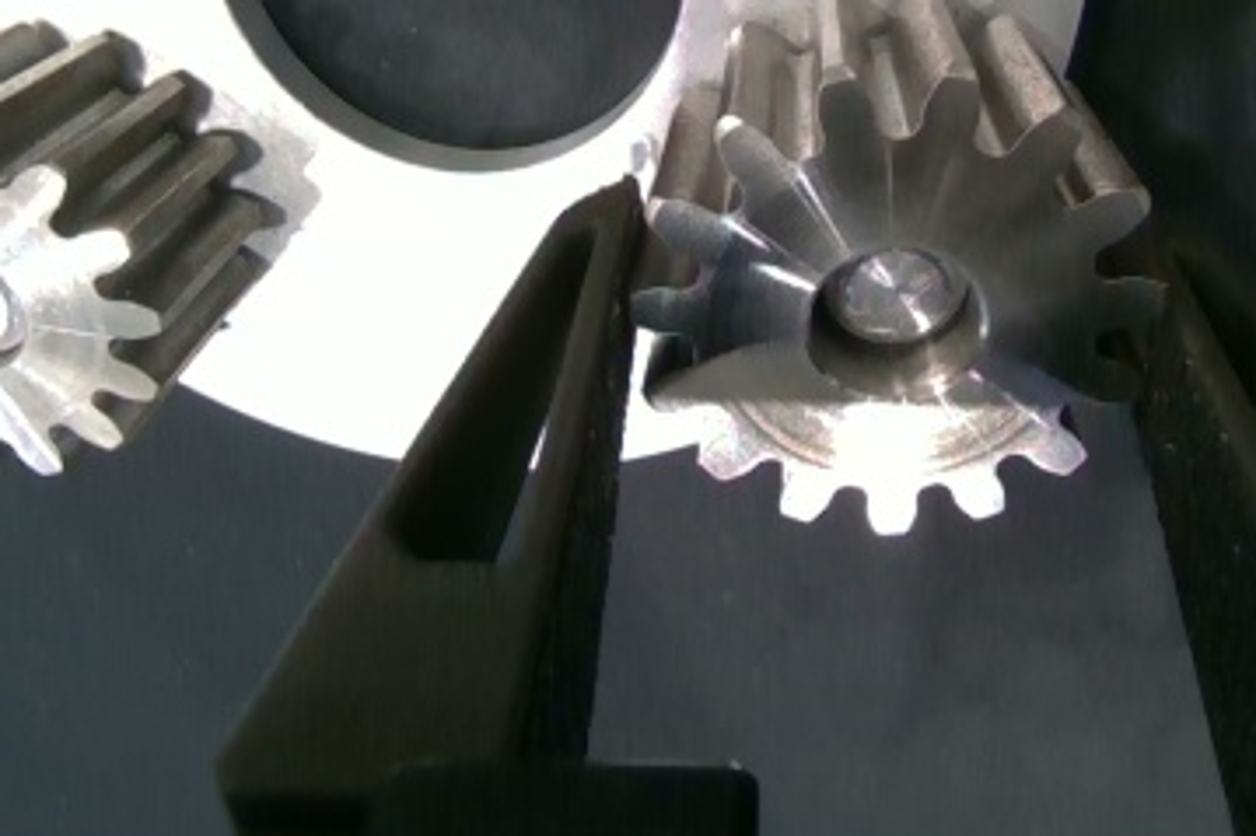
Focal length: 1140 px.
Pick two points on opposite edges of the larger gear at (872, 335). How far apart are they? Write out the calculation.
Actual size ~ 5.7 cm
Edges: (805, 520), (987, 21)
Size in pixels = sqrt((987 - 805)**2 + (520 - 21)**2) = 531 px
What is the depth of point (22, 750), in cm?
18.7
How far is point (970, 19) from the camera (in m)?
0.128
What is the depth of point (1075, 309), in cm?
10.3
